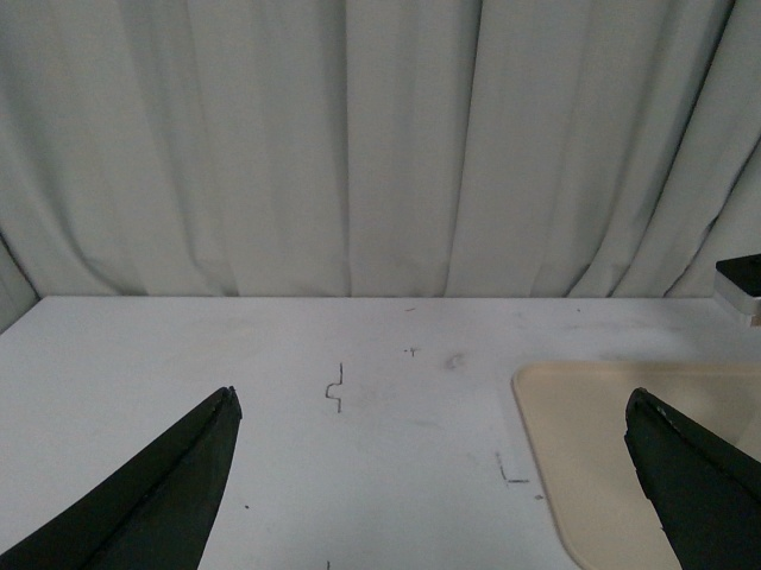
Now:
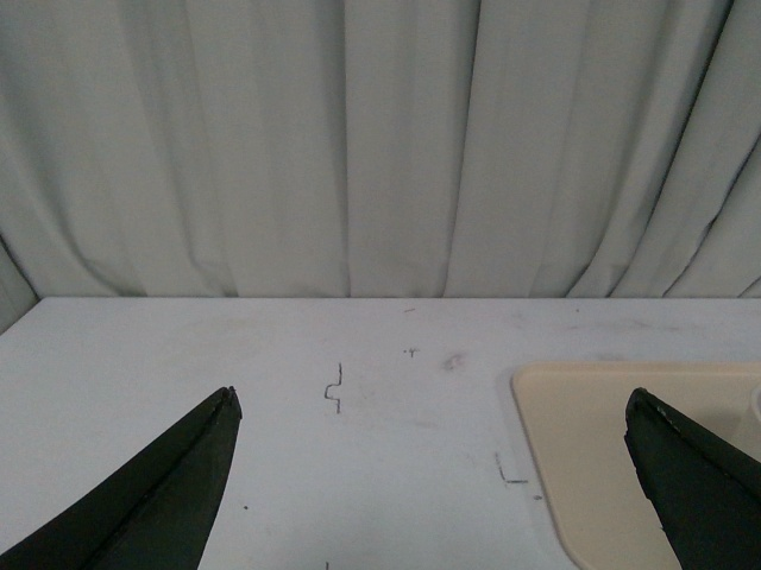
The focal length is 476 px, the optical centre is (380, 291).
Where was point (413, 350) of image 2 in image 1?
[414, 350]
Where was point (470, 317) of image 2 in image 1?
[471, 317]
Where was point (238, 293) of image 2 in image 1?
[239, 292]
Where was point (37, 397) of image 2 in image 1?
[37, 395]
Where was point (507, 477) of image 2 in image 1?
[508, 477]
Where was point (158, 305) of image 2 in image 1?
[159, 304]
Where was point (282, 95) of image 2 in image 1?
[283, 94]
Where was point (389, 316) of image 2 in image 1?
[390, 316]
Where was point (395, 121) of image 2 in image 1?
[396, 120]
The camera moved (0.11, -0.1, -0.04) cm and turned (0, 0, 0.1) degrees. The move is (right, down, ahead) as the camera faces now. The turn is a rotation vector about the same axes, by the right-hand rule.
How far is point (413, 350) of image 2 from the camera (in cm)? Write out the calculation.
In image 1: (414, 350)
Lens distortion: small
Corrected for the turn = (414, 350) rotated by (0, 0, -0.1) degrees = (414, 350)
Parallax in x = 414 − 413 = 1 px, too small to triangulate
Depth by eye ≈ 53.0 cm
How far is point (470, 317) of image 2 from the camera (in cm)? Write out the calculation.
In image 1: (471, 317)
Lens distortion: small
Corrected for the turn = (471, 317) rotated by (0, 0, -0.1) degrees = (471, 317)
Parallax in x = 471 − 470 = 1 px, too small to triangulate
Depth by eye ≈ 59.0 cm
